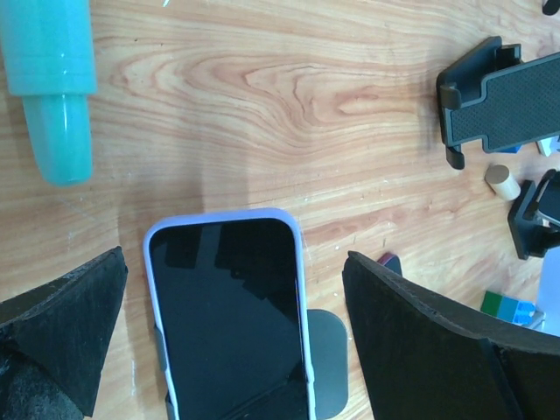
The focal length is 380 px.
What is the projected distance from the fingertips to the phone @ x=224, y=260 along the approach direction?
The phone @ x=224, y=260 is 0.6 inches ahead.
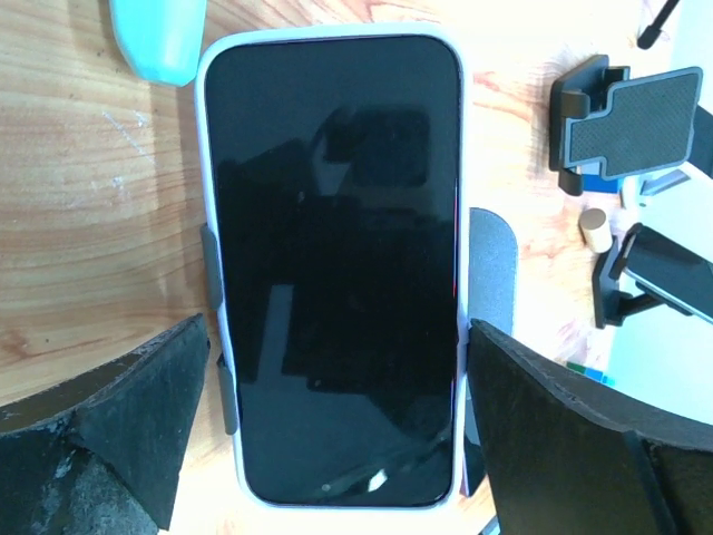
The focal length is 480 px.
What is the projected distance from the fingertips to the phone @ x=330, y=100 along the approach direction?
The phone @ x=330, y=100 is 1.5 inches ahead.
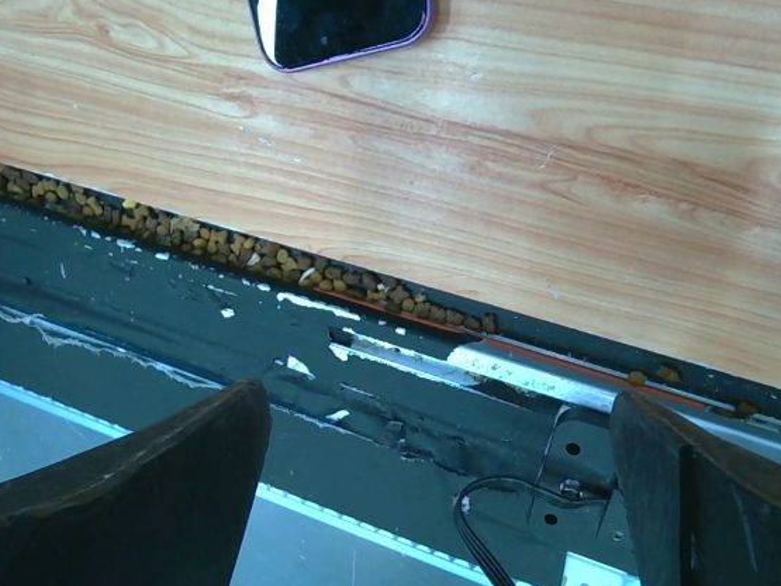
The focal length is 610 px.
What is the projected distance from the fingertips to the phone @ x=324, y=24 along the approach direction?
The phone @ x=324, y=24 is 5.5 inches ahead.
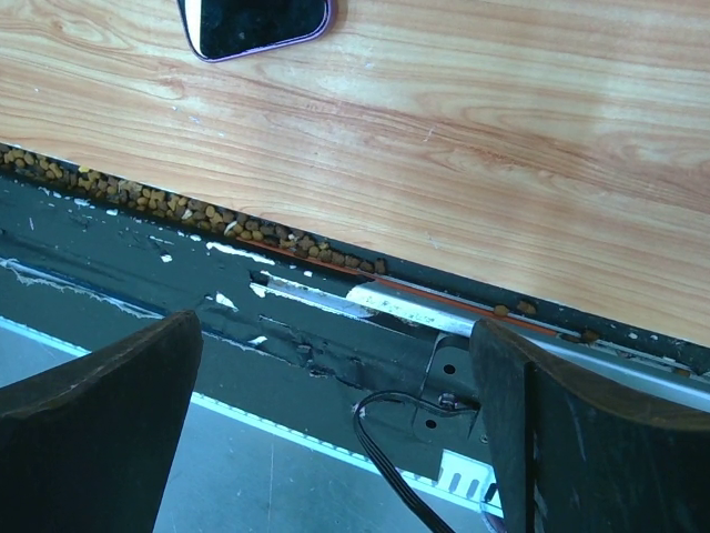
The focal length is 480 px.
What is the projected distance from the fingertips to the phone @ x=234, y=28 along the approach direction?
The phone @ x=234, y=28 is 5.0 inches ahead.
